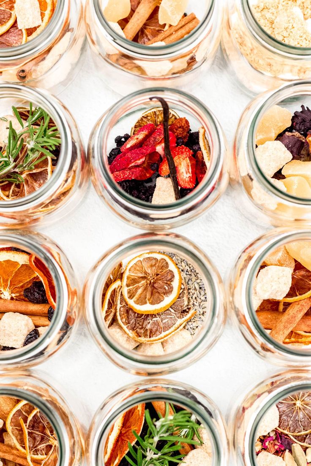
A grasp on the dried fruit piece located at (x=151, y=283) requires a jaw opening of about 0.043 m.
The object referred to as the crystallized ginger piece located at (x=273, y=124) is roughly 0.035 m long.
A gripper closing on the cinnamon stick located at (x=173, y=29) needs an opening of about 0.012 m.
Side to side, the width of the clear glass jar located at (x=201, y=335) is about 0.097 m.
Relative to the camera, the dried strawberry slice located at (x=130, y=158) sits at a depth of 0.525 m.
